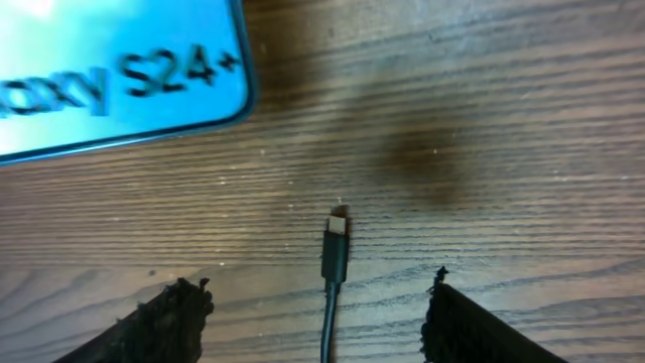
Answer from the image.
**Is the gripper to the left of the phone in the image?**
no

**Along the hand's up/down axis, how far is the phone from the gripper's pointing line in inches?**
up 2.5

